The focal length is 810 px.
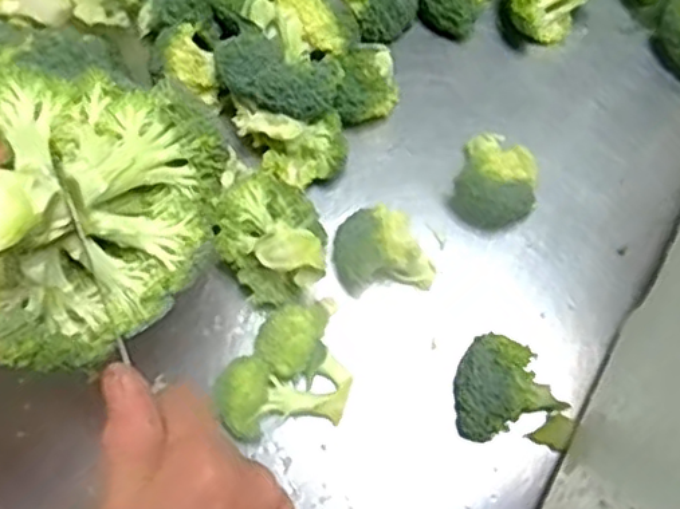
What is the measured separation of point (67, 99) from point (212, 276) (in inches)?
6.04

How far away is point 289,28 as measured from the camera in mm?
452

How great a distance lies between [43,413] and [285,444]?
13.8 cm

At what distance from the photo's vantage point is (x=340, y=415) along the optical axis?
0.448 m

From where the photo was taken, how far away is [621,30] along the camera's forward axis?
1.708ft

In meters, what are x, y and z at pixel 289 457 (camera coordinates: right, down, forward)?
(-0.028, 0.111, 0.444)

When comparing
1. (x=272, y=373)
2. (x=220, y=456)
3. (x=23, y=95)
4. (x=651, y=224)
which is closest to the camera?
(x=220, y=456)

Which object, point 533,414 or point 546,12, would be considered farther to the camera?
point 546,12

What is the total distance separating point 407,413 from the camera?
45.2 cm

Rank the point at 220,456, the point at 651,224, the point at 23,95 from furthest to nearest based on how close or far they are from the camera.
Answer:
the point at 651,224 → the point at 23,95 → the point at 220,456

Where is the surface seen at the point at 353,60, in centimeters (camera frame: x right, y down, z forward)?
(0.8, -11.1, 46.2)

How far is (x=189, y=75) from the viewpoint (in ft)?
1.538

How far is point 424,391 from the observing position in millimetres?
455

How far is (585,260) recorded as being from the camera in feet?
1.543

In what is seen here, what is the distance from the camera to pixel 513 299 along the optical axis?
18.28 inches

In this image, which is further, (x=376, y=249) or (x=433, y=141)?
(x=433, y=141)

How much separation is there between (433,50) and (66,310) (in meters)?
0.295

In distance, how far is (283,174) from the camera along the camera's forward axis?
459mm

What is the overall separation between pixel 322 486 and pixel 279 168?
179mm

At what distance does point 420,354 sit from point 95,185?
0.222 m

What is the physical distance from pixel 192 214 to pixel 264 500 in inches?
4.51

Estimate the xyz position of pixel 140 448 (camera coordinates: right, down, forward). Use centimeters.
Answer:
(-7.2, 7.0, 29.4)
